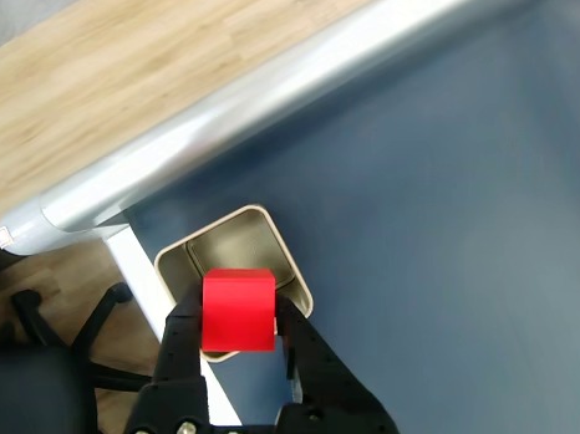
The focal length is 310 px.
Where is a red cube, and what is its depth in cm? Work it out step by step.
Location: (237, 294)
Edge pixels: (203, 310), (274, 310)
Apparent span = 274 - 203 = 71 px
Actual span ≈ 3.2 cm
Depth = focal length · actual span / apparent span = 310 · 3.2 / 71 = 14.0 cm
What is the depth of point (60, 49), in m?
0.950
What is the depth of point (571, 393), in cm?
23.8
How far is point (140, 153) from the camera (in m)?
0.134
